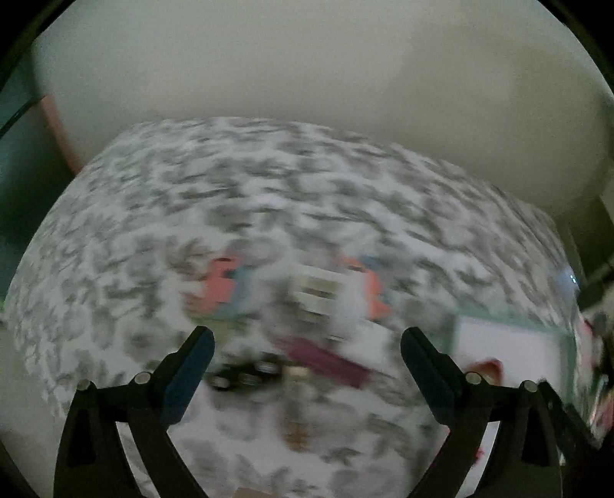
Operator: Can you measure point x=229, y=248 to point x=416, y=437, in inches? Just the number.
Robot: 12.0
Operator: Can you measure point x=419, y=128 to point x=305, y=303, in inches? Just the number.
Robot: 17.3
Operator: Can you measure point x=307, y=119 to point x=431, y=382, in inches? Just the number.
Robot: 21.0
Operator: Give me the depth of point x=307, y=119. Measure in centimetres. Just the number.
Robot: 45.6
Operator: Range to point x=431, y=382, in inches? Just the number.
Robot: 2.9
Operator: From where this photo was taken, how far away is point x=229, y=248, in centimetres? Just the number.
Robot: 27.9
